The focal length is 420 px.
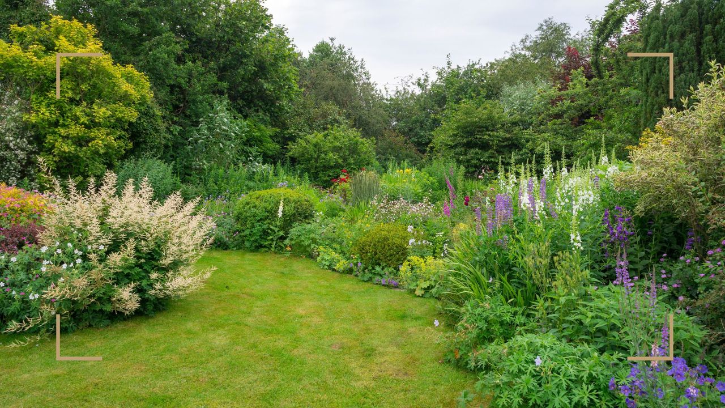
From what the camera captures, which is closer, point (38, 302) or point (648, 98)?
point (38, 302)

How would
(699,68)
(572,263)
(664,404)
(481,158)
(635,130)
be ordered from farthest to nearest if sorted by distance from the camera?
(481,158)
(635,130)
(699,68)
(572,263)
(664,404)

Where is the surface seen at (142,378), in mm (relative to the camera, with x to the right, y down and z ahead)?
(-1632, 1296, 3131)

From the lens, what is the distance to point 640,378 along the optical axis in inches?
92.7

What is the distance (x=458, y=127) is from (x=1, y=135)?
10.8 meters

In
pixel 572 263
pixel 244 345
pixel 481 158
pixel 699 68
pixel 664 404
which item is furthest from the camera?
pixel 481 158

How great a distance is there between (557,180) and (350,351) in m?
3.08

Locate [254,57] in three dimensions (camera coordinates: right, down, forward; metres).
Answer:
(-3.70, -5.02, 14.48)

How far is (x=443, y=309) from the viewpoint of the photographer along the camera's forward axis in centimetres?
436

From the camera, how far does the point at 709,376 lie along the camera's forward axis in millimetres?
2574

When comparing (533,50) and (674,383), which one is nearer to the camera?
(674,383)

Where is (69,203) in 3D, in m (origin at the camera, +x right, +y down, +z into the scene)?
(-2.78, -0.01, 4.01)

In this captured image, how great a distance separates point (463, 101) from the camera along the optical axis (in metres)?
14.5

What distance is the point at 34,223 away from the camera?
15.7ft

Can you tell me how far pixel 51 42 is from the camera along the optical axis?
31.0 feet

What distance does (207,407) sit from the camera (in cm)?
279

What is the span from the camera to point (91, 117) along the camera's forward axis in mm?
8867

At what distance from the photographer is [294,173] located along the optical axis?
14.8 metres

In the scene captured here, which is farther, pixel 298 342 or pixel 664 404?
pixel 298 342

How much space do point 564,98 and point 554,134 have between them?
2.17 meters

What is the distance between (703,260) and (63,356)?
5278 millimetres

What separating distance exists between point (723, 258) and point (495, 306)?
1622mm

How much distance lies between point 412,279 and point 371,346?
1.69 metres
